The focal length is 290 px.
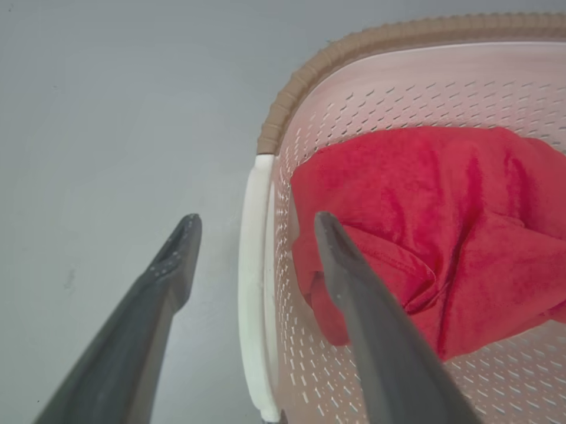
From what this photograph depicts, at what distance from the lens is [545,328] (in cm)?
26.2

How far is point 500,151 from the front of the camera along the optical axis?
255 mm

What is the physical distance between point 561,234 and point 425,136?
0.451 ft

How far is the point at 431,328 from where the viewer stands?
0.254 metres

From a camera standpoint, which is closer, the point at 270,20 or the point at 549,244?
the point at 549,244

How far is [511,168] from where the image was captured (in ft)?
0.835

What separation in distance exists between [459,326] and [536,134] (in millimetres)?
176

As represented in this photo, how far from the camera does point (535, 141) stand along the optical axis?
25.2 cm

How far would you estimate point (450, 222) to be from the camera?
0.254m

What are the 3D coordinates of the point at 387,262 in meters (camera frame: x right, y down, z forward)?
(0.091, 0.044, 0.260)

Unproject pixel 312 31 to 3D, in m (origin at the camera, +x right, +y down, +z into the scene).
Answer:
(0.035, -0.213, 0.333)

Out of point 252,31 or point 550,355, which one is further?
point 252,31

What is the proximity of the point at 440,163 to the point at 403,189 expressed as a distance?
39 mm

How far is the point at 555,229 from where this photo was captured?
0.246 m

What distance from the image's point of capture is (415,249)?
25.9 centimetres

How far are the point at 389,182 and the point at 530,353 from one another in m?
0.186

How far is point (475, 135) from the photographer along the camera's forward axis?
25.5 centimetres

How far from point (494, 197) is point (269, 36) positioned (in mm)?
290

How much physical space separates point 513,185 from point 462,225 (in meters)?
0.057

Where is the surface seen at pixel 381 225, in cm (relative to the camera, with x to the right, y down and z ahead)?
(8.8, 1.2, 26.4)
